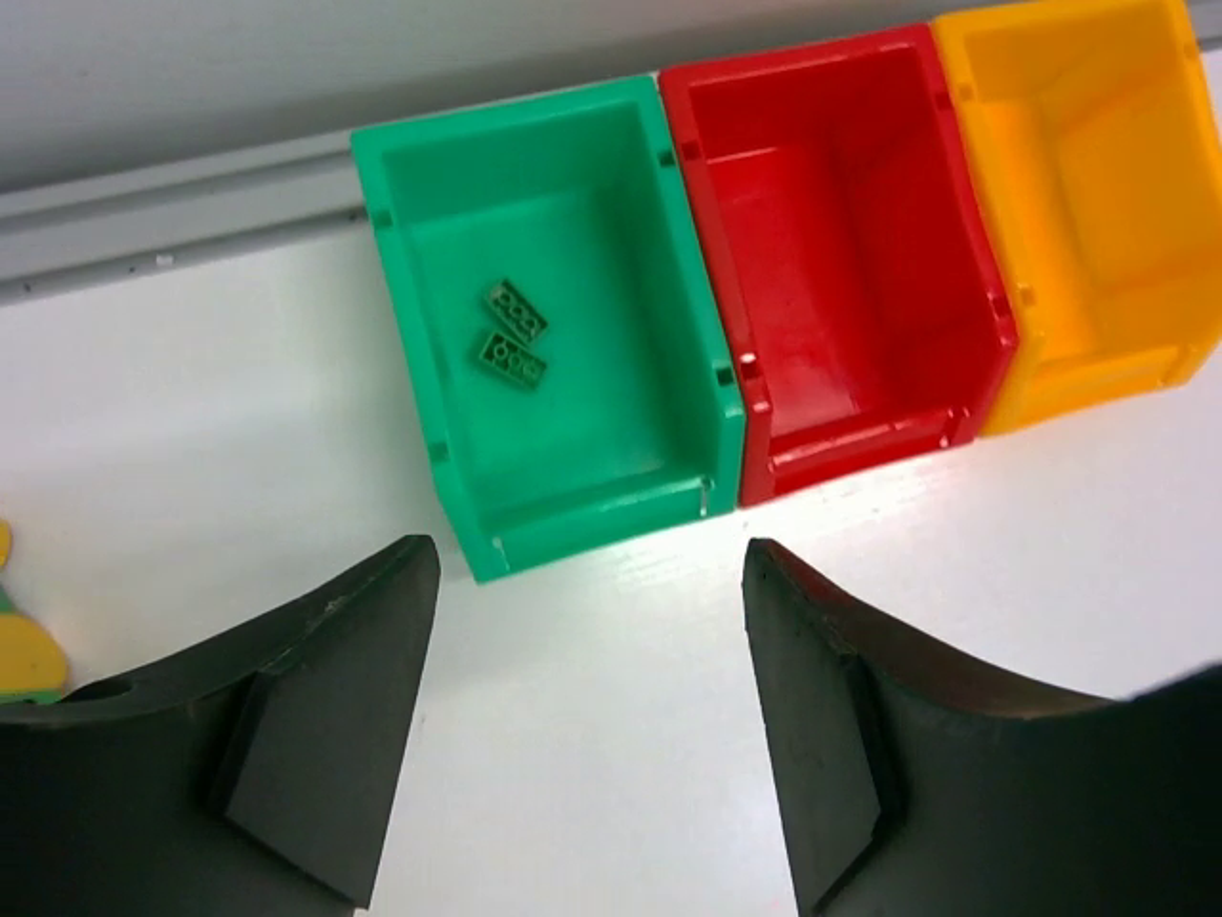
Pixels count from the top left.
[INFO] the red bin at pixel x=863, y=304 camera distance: 37.7 centimeters.
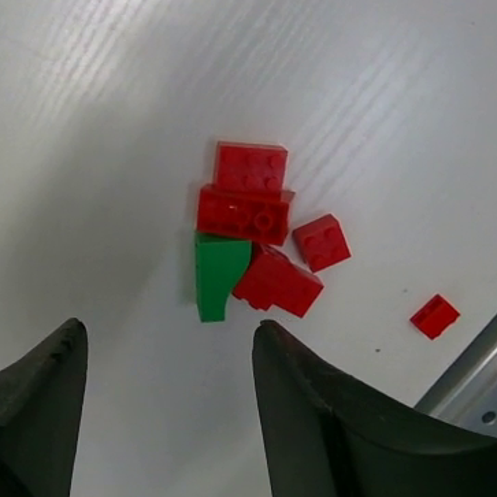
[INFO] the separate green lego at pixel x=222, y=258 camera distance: 19.2 centimeters.
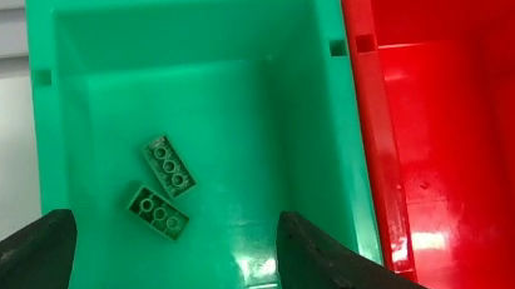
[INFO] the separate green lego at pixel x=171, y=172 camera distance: 24.2 centimeters.
